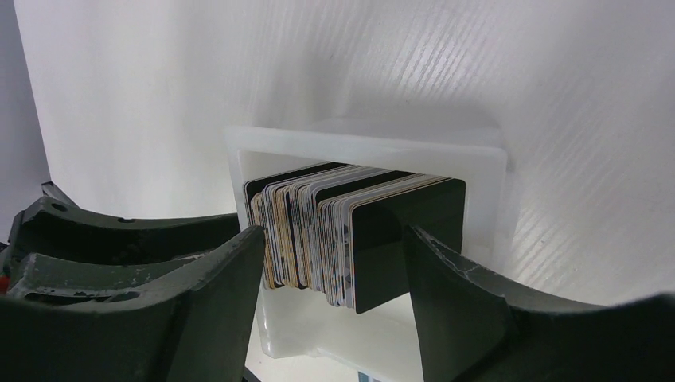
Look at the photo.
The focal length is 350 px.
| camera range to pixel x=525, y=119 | 15.8 cm |
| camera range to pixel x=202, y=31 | 24.7 cm |
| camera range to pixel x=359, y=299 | 14.7 cm |
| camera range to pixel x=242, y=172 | 15.6 cm |
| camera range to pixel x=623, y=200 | 14.8 cm |
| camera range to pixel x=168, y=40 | 27.0 cm |
